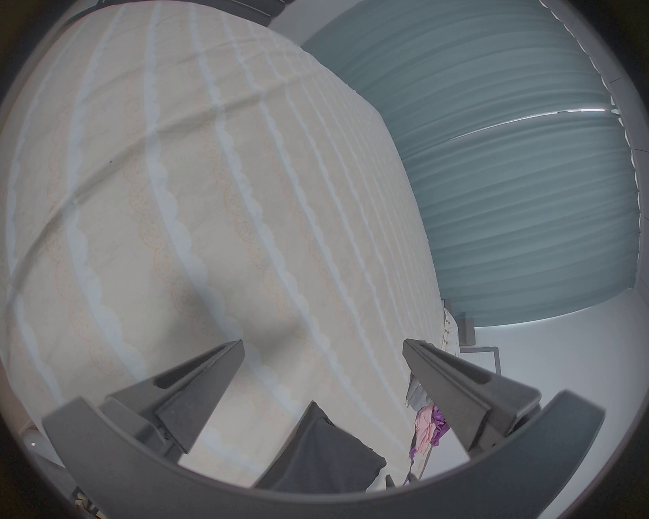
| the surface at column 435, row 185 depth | 113 centimeters |
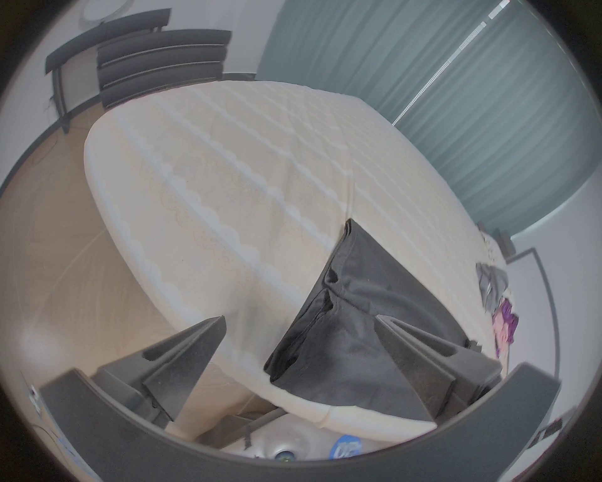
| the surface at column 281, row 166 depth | 22 centimeters |
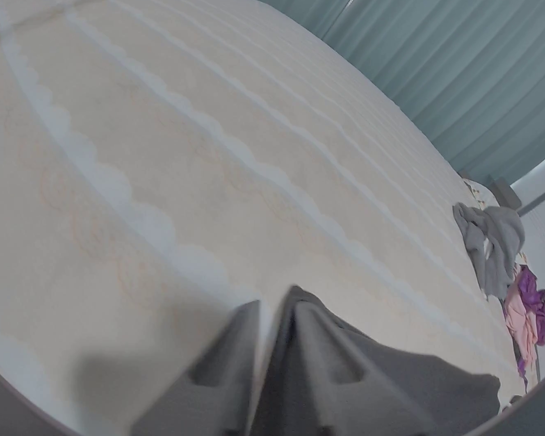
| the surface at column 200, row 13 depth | 24 centimeters |
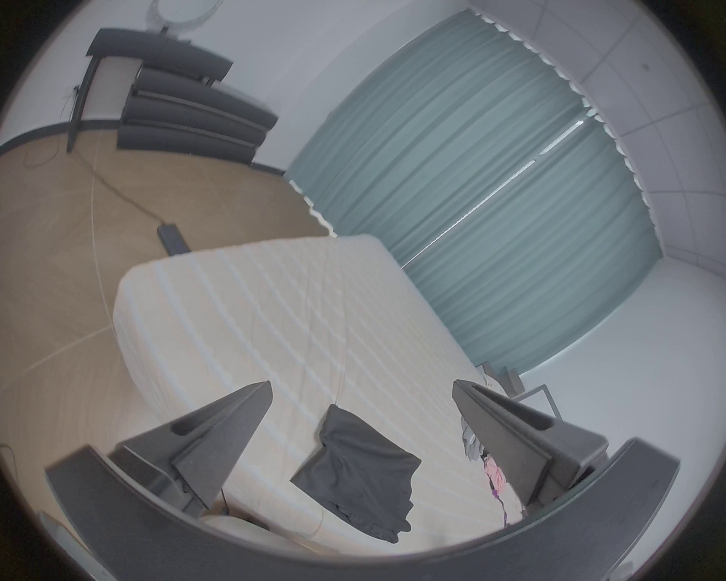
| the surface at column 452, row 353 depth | 123 centimeters |
